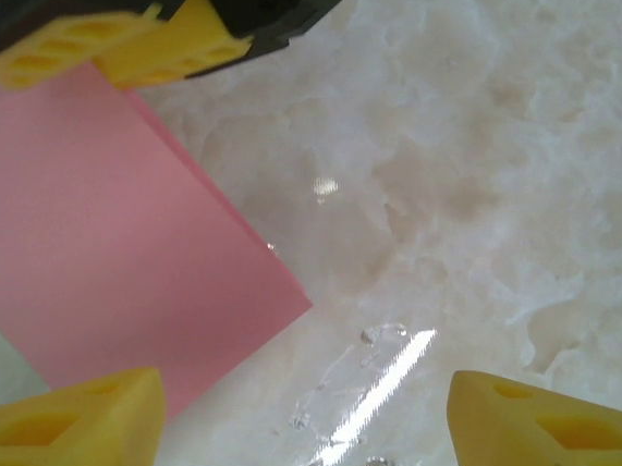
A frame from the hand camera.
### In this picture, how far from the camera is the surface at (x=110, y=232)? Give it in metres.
around 0.144 metres

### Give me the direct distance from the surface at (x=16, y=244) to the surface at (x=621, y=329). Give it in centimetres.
around 28.2 centimetres

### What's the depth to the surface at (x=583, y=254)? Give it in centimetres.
around 23.1 centimetres

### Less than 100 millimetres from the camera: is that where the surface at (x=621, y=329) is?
no

